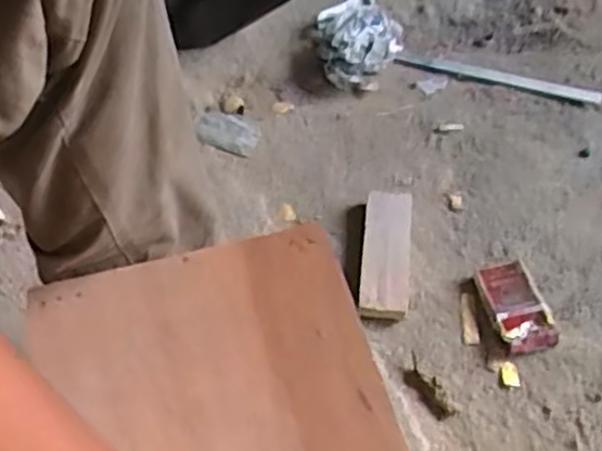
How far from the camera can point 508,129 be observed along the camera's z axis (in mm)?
958

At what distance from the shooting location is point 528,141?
36.98 inches

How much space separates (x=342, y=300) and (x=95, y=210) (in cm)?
17.8

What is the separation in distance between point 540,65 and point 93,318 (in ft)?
2.51

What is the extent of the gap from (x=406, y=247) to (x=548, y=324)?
0.524 ft

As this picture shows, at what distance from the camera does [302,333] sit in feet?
1.66

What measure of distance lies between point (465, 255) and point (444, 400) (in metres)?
0.18

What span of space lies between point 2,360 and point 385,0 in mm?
927

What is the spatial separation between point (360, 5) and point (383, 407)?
69.0 centimetres

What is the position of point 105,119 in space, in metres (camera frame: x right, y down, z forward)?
(-0.117, -0.064, 0.445)

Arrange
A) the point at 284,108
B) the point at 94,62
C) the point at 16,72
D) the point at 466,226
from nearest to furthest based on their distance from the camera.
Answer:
the point at 16,72 < the point at 94,62 < the point at 466,226 < the point at 284,108

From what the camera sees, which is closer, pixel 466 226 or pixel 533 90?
pixel 466 226

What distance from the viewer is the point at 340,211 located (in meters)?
0.87

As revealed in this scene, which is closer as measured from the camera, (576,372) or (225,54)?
(576,372)

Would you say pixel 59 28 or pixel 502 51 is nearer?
pixel 59 28

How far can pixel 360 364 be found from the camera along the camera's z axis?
49.7 centimetres

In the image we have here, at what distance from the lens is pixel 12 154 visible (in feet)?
1.46

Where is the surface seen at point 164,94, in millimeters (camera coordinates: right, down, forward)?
(-88, -84, 479)

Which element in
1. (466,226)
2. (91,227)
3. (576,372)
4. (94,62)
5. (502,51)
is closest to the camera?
(94,62)

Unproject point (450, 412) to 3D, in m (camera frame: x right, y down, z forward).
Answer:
(0.141, 0.177, 0.717)

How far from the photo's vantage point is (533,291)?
0.79 meters

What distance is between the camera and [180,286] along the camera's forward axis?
1.729 feet

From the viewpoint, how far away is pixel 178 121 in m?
0.51
